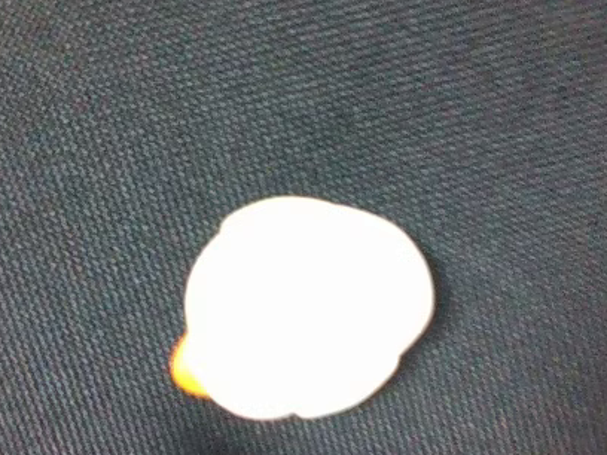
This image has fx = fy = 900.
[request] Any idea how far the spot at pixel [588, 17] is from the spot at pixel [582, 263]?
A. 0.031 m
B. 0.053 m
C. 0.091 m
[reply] B. 0.053 m
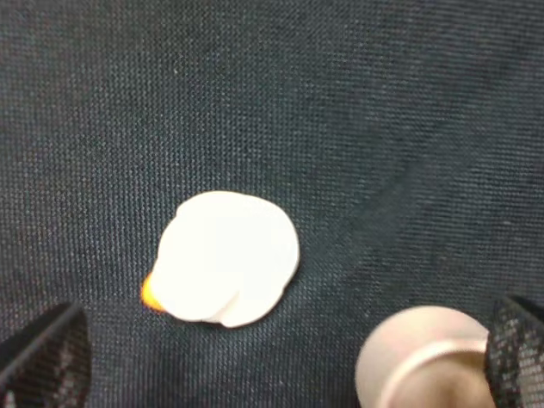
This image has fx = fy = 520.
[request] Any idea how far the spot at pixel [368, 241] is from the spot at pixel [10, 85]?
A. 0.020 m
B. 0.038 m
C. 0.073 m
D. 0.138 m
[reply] D. 0.138 m
